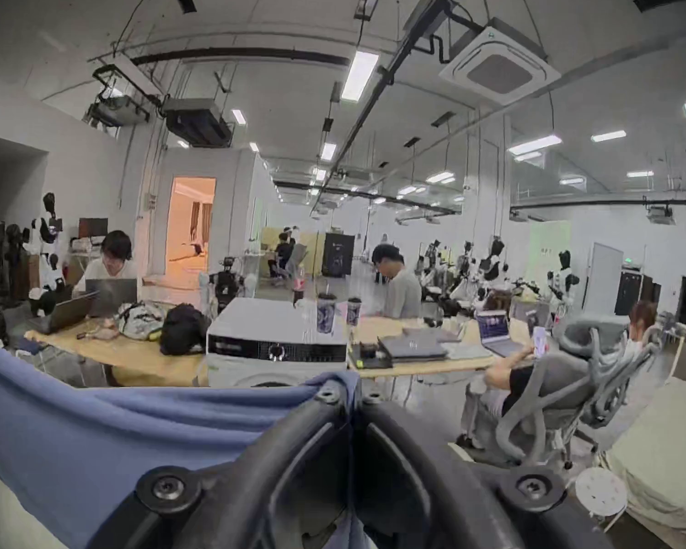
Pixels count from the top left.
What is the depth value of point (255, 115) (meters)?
6.75 m.
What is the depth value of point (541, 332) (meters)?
1.09 m.
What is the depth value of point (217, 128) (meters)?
4.35 m.
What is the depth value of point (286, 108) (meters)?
6.54 m.
